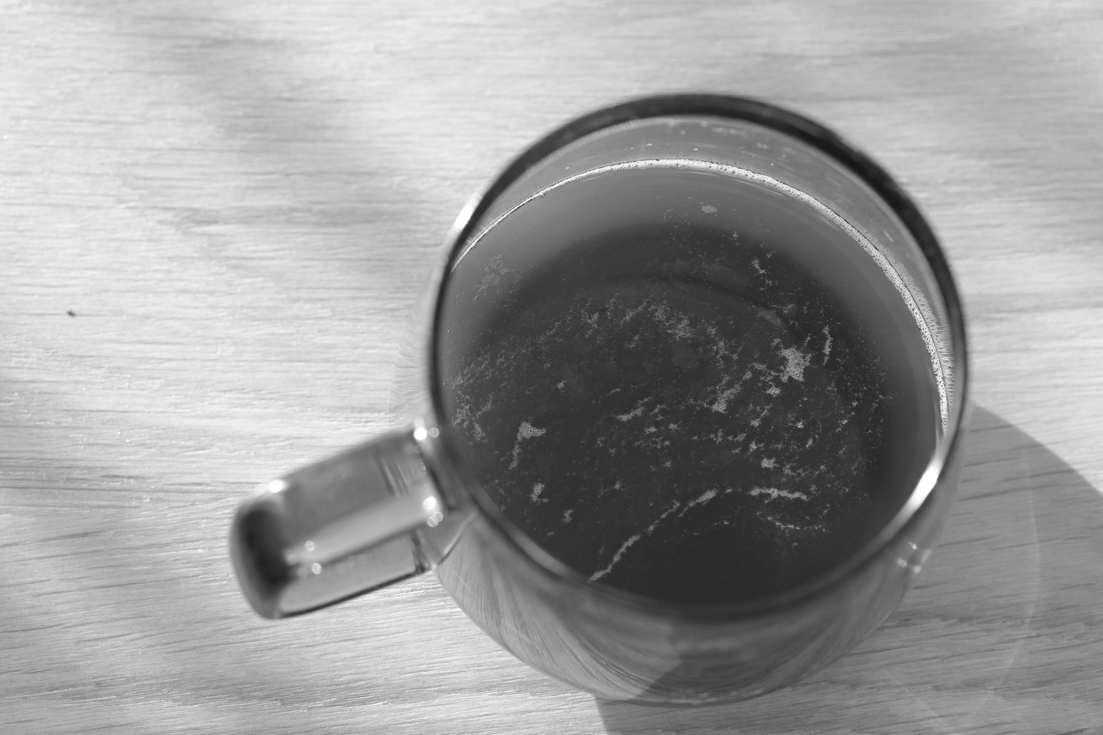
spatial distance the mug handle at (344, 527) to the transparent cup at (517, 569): 0.027 m.
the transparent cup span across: 0.089 m.
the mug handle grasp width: 0.021 m.
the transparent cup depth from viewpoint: 0.232 m.
